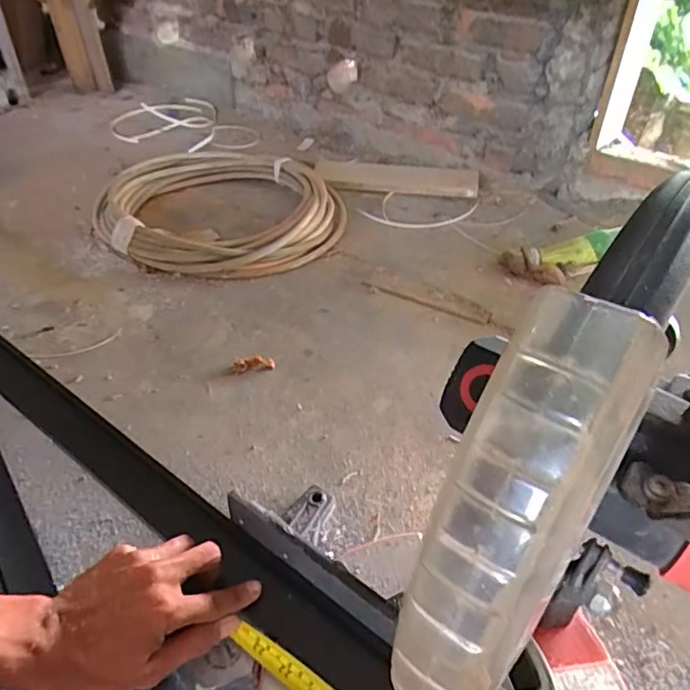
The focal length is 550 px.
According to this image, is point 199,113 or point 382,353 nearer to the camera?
point 382,353

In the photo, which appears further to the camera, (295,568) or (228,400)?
(228,400)

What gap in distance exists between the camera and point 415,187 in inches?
44.06

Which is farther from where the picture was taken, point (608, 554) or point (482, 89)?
point (482, 89)

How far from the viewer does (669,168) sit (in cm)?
100.4

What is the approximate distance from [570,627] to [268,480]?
333mm

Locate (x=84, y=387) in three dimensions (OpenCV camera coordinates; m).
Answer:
(-0.344, 0.056, 0.733)

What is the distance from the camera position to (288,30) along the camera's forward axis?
3.761ft

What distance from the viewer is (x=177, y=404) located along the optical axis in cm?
71.0

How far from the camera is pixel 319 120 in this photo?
4.278ft

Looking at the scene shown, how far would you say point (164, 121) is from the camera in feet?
4.406

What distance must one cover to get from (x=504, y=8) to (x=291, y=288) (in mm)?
645

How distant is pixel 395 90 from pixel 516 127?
10.41 inches

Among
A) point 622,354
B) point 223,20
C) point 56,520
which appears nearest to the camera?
point 622,354

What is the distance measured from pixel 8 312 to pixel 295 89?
2.572 ft

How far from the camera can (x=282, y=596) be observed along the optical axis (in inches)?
17.50

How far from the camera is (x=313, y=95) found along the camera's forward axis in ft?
4.143

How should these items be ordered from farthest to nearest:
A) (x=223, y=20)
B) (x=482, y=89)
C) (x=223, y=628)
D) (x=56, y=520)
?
(x=223, y=20)
(x=482, y=89)
(x=56, y=520)
(x=223, y=628)

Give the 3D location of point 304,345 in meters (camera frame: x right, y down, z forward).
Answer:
(-0.058, 0.001, 0.796)

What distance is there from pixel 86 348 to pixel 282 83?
84.2cm

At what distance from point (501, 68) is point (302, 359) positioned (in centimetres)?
67.8

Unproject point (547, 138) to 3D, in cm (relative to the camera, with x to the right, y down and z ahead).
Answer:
(38.1, -38.9, 104.3)

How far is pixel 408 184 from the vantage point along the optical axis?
112.3cm
